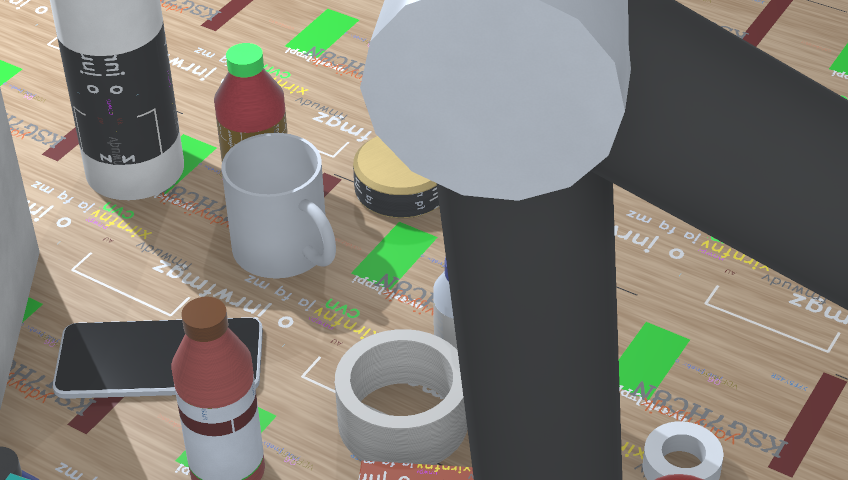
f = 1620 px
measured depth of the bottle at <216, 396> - 3.6 ft.
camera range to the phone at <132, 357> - 4.2 ft.
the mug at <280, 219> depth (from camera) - 4.3 ft.
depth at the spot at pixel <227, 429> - 3.7 ft.
